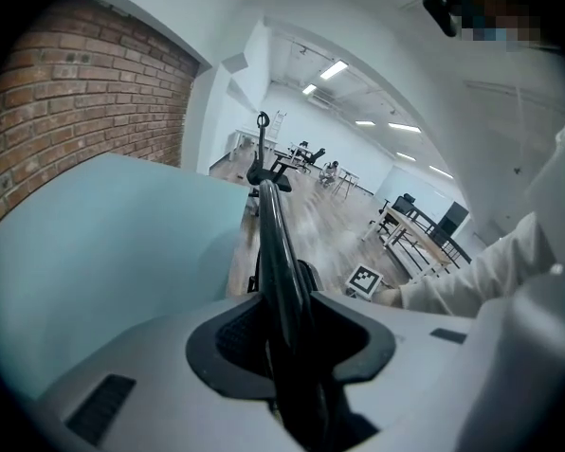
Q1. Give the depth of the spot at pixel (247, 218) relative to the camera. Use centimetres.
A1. Around 174.8 centimetres.

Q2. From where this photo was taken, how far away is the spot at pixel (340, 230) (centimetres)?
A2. Close to 249.0 centimetres.

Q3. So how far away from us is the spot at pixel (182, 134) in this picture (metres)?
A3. Maybe 1.138 metres.

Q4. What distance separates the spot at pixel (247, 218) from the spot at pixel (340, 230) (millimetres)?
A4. My estimate is 1672 millimetres.

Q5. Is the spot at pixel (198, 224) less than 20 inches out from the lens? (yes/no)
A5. yes

